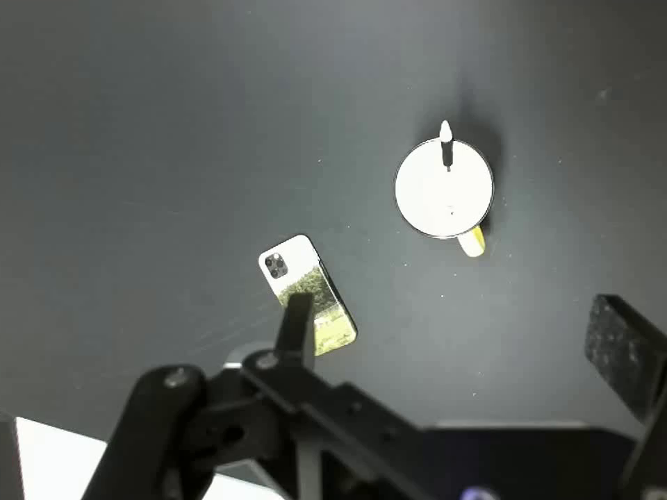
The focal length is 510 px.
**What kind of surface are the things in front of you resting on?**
They are resting on a plain, dark grey surface.

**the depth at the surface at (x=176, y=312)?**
72.5cm from the camera.

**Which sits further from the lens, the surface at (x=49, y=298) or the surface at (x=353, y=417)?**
Farther: the surface at (x=49, y=298)

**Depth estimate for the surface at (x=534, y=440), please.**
Approximately 9.1cm.

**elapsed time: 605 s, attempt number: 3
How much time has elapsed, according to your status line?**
The elapsed time is 605 s.

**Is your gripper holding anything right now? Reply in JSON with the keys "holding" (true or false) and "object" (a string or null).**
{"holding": false, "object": null}

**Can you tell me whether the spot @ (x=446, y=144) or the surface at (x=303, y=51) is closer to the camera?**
I'd say the spot @ (x=446, y=144).

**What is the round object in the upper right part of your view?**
A mug with something sticking out

